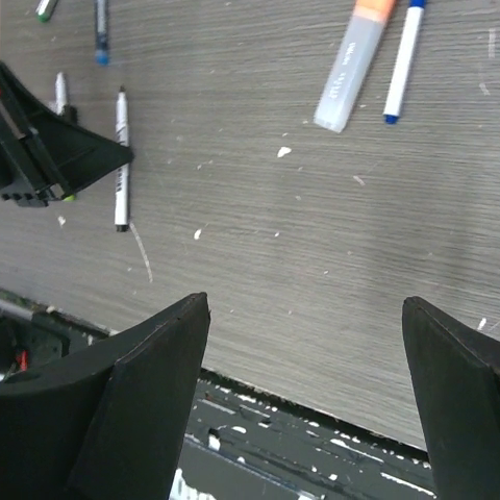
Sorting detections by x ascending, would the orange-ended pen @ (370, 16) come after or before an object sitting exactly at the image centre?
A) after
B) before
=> A
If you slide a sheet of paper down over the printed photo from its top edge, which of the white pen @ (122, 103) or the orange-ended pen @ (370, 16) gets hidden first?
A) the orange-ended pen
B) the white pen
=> A
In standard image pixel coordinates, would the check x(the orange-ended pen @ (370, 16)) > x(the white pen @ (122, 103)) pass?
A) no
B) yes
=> B
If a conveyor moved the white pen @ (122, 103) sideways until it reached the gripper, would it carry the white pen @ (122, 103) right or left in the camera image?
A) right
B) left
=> A
